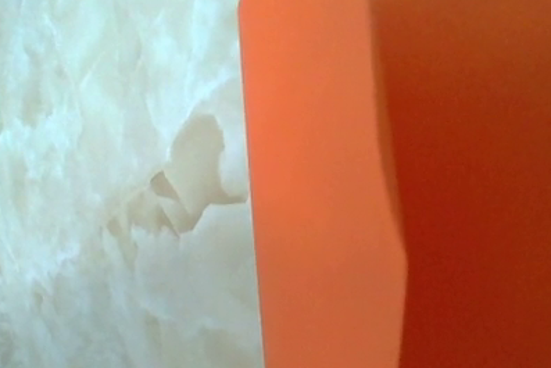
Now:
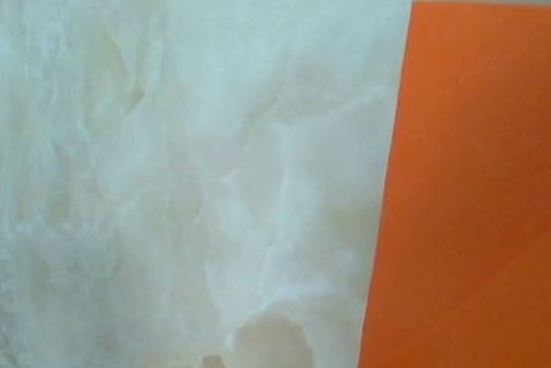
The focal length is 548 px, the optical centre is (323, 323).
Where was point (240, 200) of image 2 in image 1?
[168, 33]
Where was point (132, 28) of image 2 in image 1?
out of view
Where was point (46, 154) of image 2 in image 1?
[19, 59]
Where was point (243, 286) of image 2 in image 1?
[174, 102]
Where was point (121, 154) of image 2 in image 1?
[80, 33]
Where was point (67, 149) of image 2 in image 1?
[36, 47]
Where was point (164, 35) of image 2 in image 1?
out of view
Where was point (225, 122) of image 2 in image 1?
out of view
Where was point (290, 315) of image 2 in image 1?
[207, 110]
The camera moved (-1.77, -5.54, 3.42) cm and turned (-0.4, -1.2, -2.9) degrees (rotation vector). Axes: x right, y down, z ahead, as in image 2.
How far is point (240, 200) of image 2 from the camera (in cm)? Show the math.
In image 1: (168, 33)
Lens distortion: small
Corrected for the turn = (168, 33) rotated by (0.4, 1.2, 2.9) degrees = (195, 22)
Parallax in y = 22 − 200 = -178 px
Pixels from centre = 22 − 323 = -301 px
Depth = (focal length × move down − pixels from centre × move ahead) ÷ parallax = (548 × (-5.54) − (-301) × 3.42) ÷ (-178) = (-3035.92 − (-1029.42)) ÷ (-178) = -2006.5 ÷ (-178) = 11.3 cm
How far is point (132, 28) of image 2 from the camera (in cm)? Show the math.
In image 1: out of view, so can't triangulate
Estimated depth ≈ 12.8 cm
